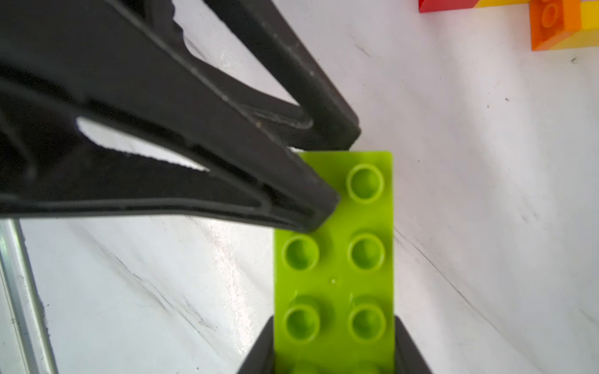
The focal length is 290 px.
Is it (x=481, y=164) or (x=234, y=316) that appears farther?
(x=234, y=316)

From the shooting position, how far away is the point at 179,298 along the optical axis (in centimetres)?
23.3

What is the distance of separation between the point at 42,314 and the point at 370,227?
28.8 centimetres

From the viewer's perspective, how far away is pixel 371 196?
7.4 cm

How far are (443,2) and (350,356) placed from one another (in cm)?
20.6

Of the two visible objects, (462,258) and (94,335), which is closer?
(462,258)

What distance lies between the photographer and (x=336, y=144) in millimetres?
91

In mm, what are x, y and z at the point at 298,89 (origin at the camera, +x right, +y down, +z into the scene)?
(0, -24, 75)

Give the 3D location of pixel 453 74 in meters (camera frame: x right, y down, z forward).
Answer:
(0.110, -0.075, 0.191)

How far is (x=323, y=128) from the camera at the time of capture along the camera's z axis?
87mm

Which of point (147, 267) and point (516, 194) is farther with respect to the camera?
point (147, 267)

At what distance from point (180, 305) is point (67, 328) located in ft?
0.298

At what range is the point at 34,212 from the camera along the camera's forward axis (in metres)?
0.065

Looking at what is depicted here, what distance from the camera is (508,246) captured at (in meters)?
0.191

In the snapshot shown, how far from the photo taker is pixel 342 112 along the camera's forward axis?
7.9cm

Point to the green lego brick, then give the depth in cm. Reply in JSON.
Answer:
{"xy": [331, 278], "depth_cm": 7.6}

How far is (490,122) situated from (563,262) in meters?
0.105

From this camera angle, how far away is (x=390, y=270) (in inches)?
2.89
